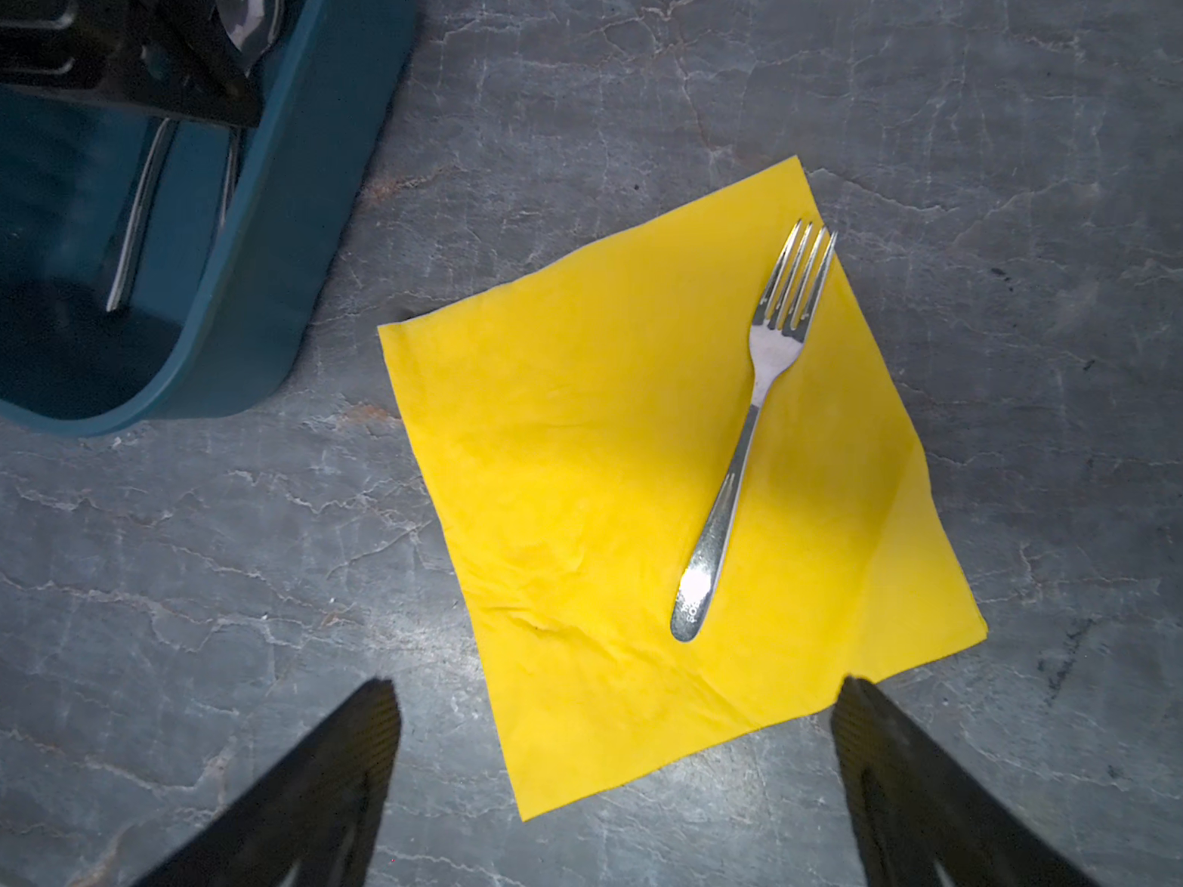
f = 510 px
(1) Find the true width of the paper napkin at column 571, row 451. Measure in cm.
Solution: That'd be about 19.8 cm.
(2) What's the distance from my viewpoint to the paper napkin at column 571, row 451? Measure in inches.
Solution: 8.7 in or so.
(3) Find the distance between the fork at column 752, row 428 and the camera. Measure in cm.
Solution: 21.0 cm from the camera.
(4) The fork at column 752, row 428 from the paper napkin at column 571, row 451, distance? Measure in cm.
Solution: Straight line: 7.6 cm.
